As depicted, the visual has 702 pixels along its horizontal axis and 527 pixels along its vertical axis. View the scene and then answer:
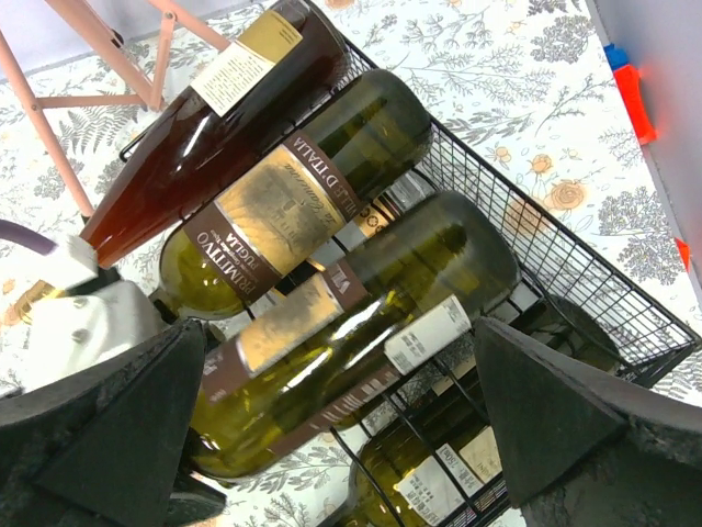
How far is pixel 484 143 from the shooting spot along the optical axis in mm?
473

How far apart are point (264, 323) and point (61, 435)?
0.593 feet

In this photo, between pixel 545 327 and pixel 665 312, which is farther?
pixel 545 327

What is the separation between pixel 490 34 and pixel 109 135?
471 millimetres

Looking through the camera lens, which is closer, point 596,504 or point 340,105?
point 596,504

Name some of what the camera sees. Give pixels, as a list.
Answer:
- rack (574, 275)

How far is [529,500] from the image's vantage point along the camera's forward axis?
4.20 inches

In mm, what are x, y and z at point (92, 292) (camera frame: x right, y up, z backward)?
(-109, -12, -196)

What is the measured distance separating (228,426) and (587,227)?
0.35 meters

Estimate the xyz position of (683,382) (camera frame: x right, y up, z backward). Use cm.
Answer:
(26.1, -9.4, -37.3)

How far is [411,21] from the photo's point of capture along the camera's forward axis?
0.54m

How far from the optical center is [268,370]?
0.801ft

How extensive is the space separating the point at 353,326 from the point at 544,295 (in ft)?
0.58

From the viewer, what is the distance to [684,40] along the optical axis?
393 millimetres

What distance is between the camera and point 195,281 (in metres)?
0.30

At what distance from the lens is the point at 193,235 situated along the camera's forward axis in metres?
0.30

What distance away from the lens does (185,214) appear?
1.214 feet

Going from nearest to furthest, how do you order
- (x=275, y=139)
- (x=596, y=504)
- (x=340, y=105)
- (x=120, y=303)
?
(x=596, y=504)
(x=120, y=303)
(x=340, y=105)
(x=275, y=139)
